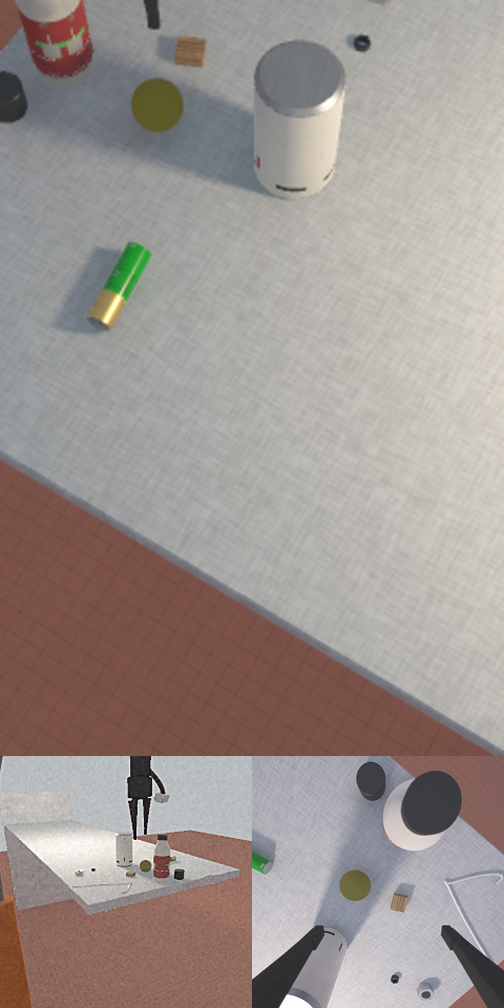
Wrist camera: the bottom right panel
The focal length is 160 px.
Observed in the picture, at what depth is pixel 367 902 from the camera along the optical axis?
25.3 cm

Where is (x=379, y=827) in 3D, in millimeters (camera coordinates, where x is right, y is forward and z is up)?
(1, 226, 74)

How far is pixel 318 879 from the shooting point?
0.247m

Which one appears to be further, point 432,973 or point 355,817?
point 432,973

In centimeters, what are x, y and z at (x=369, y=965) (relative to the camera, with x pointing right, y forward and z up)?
(-1.4, 28.1, -14.9)

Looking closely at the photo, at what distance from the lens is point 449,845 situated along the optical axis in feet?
0.751

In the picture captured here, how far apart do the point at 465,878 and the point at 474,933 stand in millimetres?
97

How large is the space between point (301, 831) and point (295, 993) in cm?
19.6

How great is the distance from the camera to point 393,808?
114mm

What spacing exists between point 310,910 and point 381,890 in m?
0.119

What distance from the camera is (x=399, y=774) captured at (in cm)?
21.1

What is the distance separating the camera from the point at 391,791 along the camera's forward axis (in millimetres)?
216

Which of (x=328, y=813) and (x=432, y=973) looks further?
(x=432, y=973)

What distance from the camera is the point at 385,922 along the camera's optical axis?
0.260 metres

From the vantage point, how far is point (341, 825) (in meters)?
0.228

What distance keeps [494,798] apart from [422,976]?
1.069 metres

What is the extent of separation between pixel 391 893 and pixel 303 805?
17.0 cm

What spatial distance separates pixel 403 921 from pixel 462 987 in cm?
17.5

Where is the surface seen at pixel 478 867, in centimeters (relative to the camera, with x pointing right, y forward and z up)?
(14.5, 23.4, 2.0)

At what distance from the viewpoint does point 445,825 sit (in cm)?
8.8
